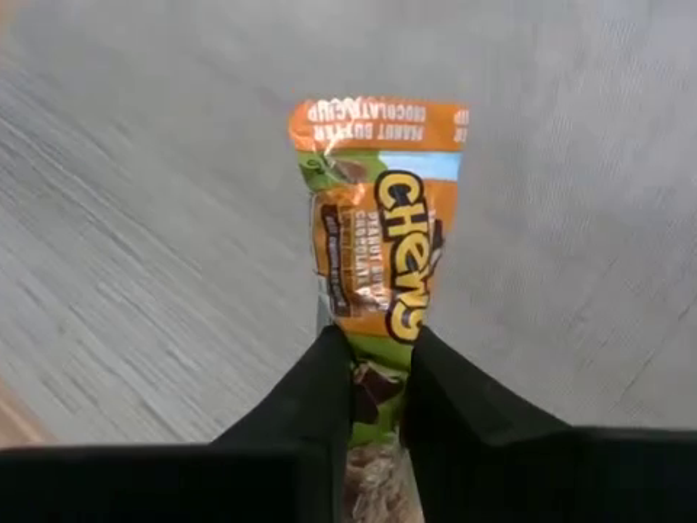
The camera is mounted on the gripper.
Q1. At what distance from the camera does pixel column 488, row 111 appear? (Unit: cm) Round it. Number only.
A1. 16

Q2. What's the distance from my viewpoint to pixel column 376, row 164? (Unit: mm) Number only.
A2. 84

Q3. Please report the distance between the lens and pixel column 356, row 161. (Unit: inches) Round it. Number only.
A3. 3

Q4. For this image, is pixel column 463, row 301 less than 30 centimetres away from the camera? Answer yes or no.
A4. yes

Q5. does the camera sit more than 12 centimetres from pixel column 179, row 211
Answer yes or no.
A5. yes

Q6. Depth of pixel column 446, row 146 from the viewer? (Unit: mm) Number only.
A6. 87

